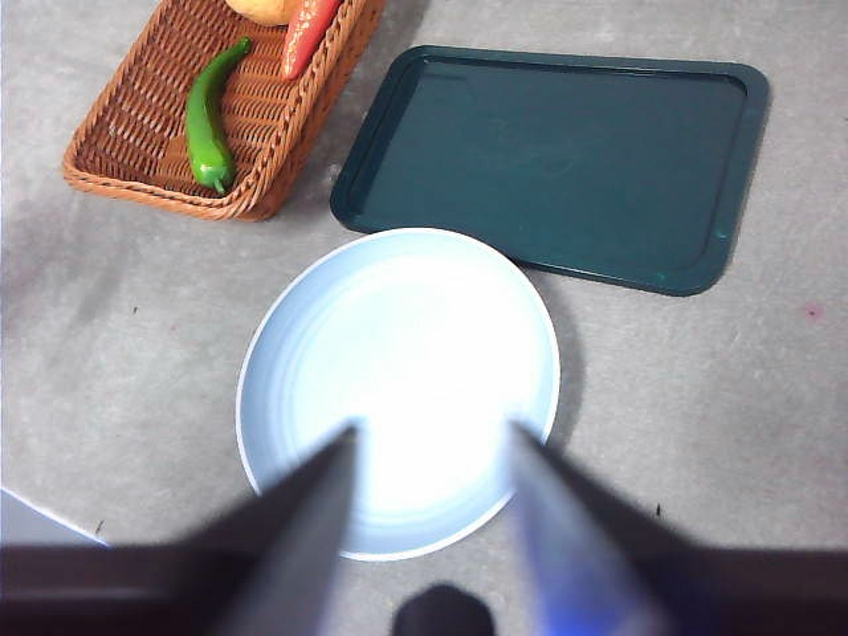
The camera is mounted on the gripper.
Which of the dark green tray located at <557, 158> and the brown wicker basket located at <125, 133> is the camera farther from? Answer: brown wicker basket
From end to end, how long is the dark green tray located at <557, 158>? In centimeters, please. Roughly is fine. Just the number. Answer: 27
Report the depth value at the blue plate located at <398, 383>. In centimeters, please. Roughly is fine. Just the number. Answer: 37
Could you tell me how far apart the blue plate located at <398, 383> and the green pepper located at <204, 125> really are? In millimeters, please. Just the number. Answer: 254
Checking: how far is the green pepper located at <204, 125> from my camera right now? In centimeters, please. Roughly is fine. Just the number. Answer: 45
